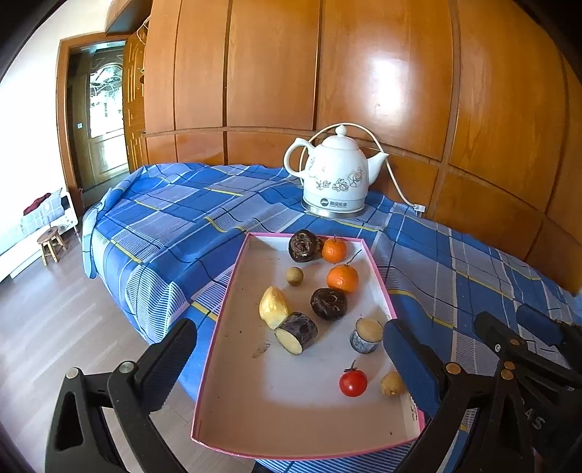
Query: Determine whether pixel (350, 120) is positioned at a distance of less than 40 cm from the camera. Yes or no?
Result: No
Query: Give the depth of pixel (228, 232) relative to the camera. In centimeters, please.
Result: 37 cm
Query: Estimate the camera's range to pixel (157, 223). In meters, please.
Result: 0.44 m
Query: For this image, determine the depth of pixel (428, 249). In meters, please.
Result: 0.39 m
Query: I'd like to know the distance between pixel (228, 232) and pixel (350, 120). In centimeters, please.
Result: 46 cm
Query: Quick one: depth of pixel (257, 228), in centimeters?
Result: 41 cm
